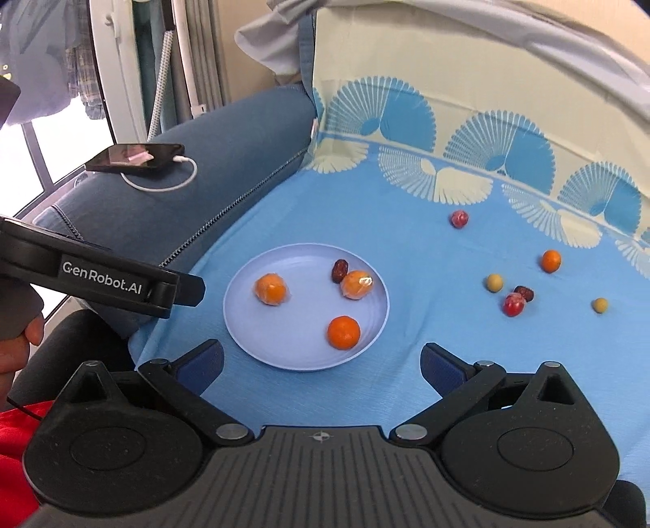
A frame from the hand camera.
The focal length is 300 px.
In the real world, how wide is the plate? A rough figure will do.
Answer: Around 8 inches.
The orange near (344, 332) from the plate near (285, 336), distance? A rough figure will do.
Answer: Around 3 inches.
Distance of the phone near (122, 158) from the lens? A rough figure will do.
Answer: Around 13 inches.
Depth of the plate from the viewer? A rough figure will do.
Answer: Around 13 inches.
